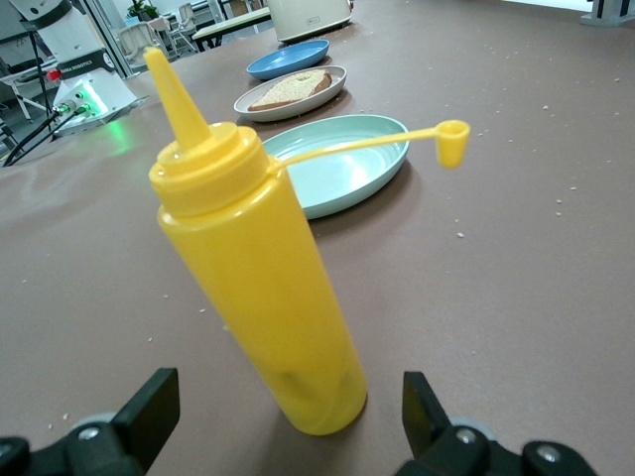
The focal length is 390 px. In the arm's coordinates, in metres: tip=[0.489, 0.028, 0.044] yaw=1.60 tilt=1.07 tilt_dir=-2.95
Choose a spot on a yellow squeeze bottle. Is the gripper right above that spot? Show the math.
Yellow squeeze bottle: at (232, 218)
Going straight down, the gripper lands at: (294, 379)
Error right in the picture: about 0.007 m, after correcting for the viewing angle (in raw pixels, the point is left of the landing spot)
Error up in the picture: about 0.002 m
Picture right, in the arm's axes = (cos(yaw), sin(yaw)) = (cos(1.60), sin(1.60)) = (-0.029, 1.000)
Picture up, in the arm's axes = (-sin(yaw), cos(yaw)) = (-1.000, -0.029)
Move = error right * picture right + error up * picture up = 0.007 * (-0.029, 1.000) + 0.002 * (-1.000, -0.029) = (-0.002, 0.007) m
Goal = tip + move = (0.489, 0.028) + (-0.002, 0.007) = (0.487, 0.035) m
Distance to move = sqrt((-0.002)^2 + 0.007^2) = 0.007 m
Lined up (within 0.02 m)? 0.007 < 0.02, so yes
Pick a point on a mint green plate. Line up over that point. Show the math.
Mint green plate: at (331, 182)
Going straight down, the gripper lands at: (294, 379)
Error right in the picture: about 0.014 m
Error up in the picture: about 0.244 m
Picture right, in the arm's axes = (cos(yaw), sin(yaw)) = (cos(1.60), sin(1.60)) = (-0.029, 1.000)
Picture up, in the arm's axes = (-sin(yaw), cos(yaw)) = (-1.000, -0.029)
Move = error right * picture right + error up * picture up = 0.014 * (-0.029, 1.000) + 0.244 * (-1.000, -0.029) = (-0.244, 0.007) m
Goal = tip + move = (0.489, 0.028) + (-0.244, 0.007) = (0.245, 0.035) m
Distance to move = sqrt((-0.244)^2 + 0.007^2) = 0.244 m
Lined up to begin with (within 0.02 m)? 0.244 >= 0.02, so no
